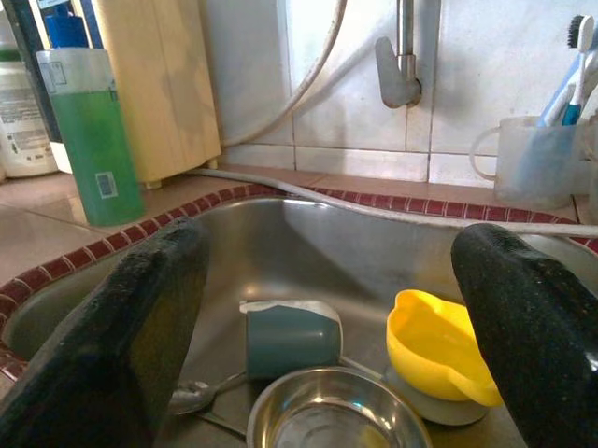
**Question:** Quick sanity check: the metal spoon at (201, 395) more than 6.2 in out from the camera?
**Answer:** yes

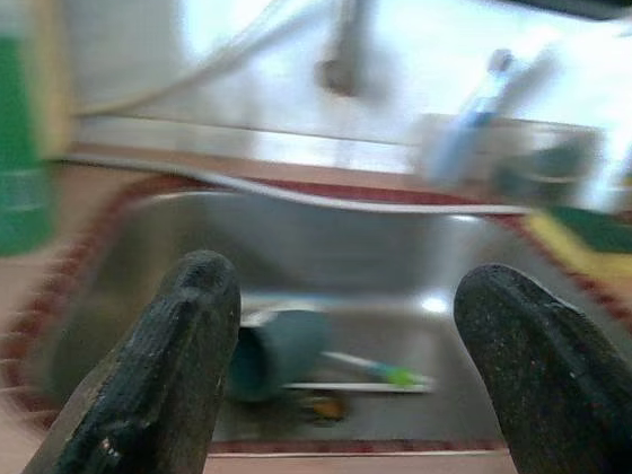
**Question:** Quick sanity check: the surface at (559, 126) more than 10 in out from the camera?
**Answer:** yes

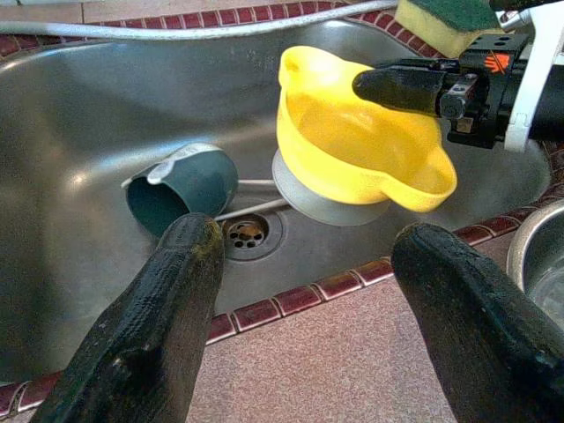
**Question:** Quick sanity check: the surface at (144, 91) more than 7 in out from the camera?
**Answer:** yes

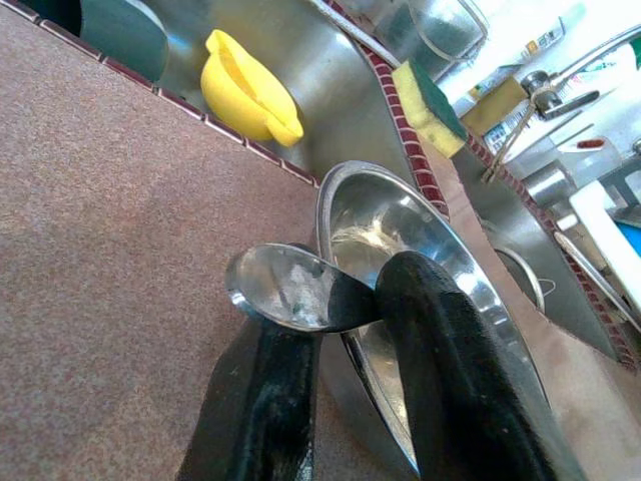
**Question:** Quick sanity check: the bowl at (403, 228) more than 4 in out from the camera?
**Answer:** yes

